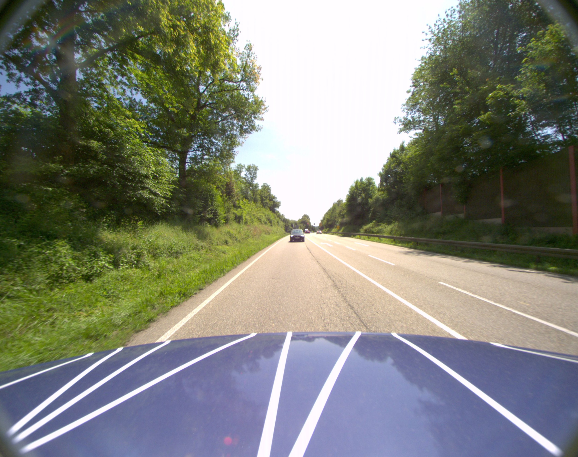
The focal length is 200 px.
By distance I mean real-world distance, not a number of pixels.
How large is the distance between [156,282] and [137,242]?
2449 millimetres

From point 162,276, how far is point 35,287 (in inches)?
96.4

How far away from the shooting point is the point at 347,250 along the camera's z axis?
14020 millimetres

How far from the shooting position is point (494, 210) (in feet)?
43.2

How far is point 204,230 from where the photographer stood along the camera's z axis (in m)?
15.0

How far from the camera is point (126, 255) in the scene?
614 cm

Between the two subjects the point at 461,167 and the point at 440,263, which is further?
the point at 461,167

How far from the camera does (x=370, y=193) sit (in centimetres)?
4342

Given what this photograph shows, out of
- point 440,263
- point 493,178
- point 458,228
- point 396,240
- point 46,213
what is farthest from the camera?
point 396,240

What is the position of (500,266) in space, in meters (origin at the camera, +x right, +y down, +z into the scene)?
(8.37, 1.43, 8.08)

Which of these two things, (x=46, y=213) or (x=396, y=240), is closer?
(x=46, y=213)

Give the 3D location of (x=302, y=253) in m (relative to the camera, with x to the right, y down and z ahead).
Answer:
(0.75, 1.45, 12.91)

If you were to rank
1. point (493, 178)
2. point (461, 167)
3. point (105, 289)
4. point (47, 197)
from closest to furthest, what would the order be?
point (105, 289) → point (47, 197) → point (493, 178) → point (461, 167)

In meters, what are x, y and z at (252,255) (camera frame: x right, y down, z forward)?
(-2.31, 1.51, 12.35)

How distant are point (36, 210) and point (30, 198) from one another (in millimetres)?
645

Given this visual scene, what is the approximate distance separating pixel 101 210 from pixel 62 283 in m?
5.03

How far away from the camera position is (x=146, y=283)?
588 centimetres

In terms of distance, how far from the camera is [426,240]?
14.5 metres

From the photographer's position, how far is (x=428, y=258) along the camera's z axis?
33.1 ft

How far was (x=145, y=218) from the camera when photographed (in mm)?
9849

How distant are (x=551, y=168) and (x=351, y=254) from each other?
9841 millimetres

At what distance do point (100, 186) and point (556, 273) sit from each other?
55.2 ft

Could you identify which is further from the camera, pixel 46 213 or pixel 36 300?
pixel 46 213
